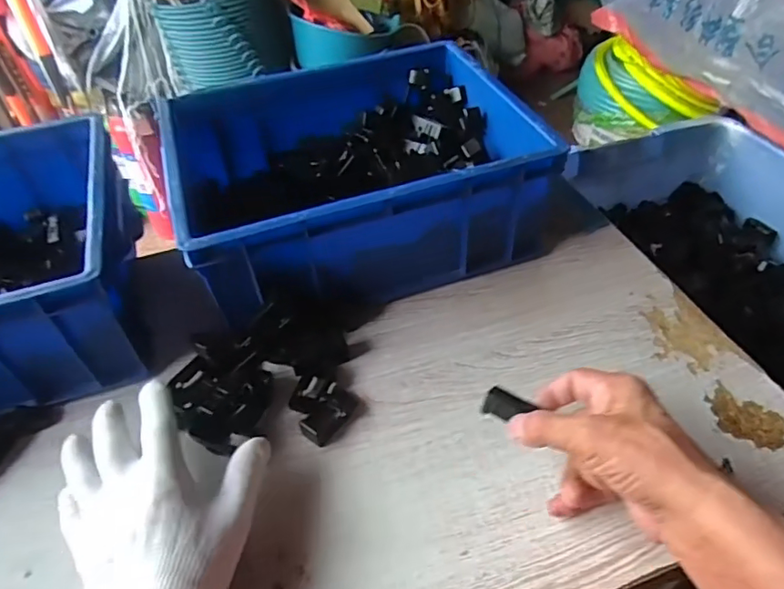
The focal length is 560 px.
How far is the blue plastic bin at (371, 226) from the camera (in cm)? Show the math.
Edges: (171, 219), (564, 140)
True span ≈ 41.7 cm
Apparent span = √((564 − 171)² + (219 − 140)²) = 401 px
Depth = focal length × true span / apparent span = 560 × 41.7 / 401 = 58.2 cm
